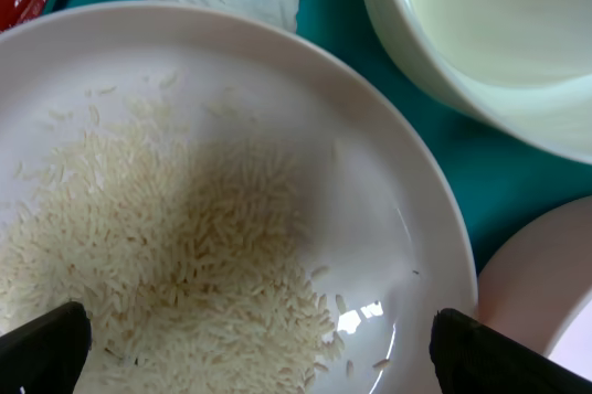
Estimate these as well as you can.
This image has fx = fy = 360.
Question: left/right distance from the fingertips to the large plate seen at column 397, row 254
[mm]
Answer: 47 millimeters to the right.

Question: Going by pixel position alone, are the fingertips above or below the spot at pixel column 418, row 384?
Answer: Above.

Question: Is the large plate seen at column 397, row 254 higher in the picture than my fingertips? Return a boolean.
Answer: True.

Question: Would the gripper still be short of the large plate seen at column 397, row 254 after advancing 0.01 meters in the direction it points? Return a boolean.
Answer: True

